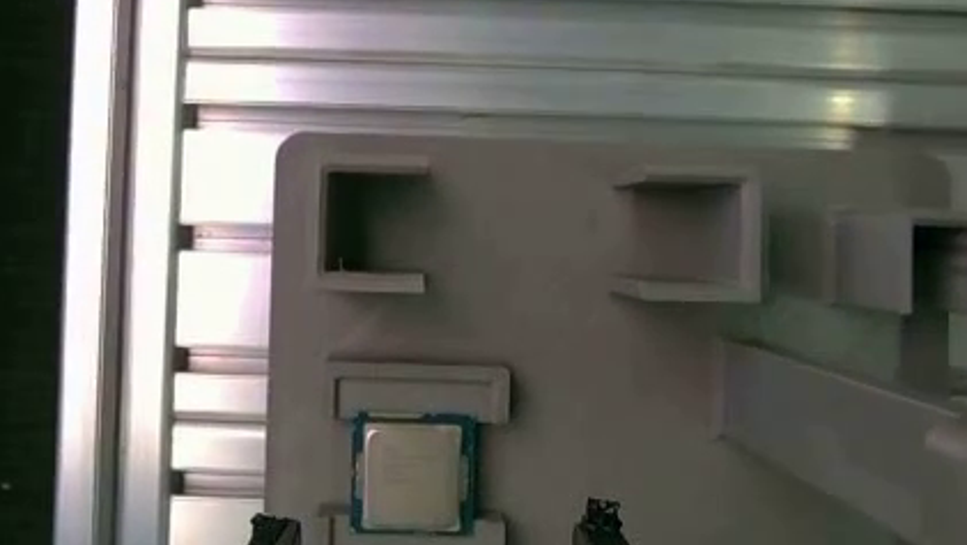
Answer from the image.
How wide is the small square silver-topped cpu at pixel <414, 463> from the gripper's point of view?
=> Approximately 3.5 centimetres
